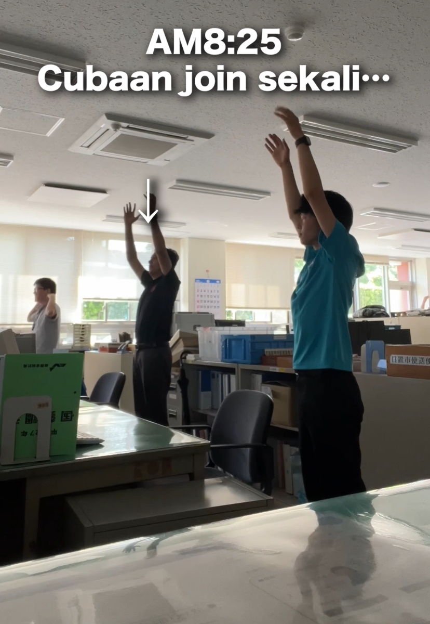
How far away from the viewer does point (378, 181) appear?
5.25 metres

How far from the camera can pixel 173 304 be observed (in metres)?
3.08

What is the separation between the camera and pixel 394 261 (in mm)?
10609

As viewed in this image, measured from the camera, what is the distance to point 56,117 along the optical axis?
11.9 feet

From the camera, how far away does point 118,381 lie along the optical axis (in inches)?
118

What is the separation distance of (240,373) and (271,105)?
191 centimetres

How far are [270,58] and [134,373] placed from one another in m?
2.08

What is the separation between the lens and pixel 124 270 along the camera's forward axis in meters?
7.90

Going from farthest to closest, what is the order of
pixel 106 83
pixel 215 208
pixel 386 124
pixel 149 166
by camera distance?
pixel 215 208 → pixel 149 166 → pixel 386 124 → pixel 106 83

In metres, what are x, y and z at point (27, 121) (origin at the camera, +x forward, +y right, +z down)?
(3.71, -1.40, -1.41)

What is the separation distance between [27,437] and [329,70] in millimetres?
2861

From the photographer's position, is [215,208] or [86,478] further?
[215,208]

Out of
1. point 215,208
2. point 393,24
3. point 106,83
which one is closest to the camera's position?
point 393,24

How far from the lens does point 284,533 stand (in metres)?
0.67

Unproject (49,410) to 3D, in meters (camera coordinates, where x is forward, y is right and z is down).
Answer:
(1.35, -0.45, 0.27)

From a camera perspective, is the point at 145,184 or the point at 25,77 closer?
the point at 25,77

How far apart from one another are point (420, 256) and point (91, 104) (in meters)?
8.61

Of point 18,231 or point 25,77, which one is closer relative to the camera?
point 25,77

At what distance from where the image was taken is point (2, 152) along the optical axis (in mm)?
4363

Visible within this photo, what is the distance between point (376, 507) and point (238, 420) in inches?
53.1

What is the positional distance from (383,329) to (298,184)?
2.00 metres

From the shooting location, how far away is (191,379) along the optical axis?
4.25 meters

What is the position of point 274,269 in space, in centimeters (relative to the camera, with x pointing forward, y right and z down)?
(911, 109, -78)
